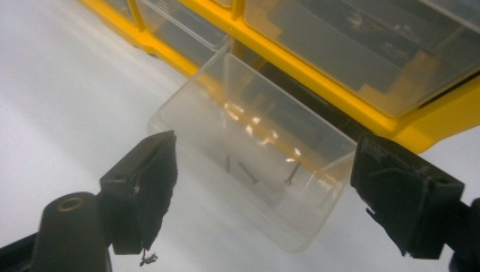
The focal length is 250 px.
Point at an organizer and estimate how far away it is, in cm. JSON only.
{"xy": [262, 150], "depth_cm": 25.9}
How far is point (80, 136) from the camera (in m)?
0.248
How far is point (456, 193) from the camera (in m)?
0.063
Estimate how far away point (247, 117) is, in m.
0.250
